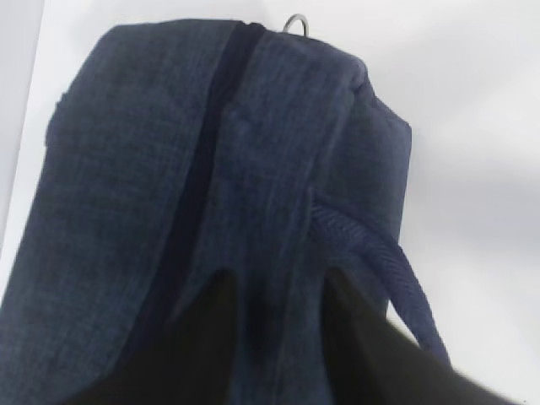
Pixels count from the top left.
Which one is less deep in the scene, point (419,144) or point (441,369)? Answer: Point (441,369).
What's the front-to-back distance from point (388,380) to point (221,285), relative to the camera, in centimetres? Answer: Around 3.6 cm.
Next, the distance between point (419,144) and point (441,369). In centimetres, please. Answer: Around 17.7 cm.
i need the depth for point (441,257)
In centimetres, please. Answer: Around 21.9 cm.
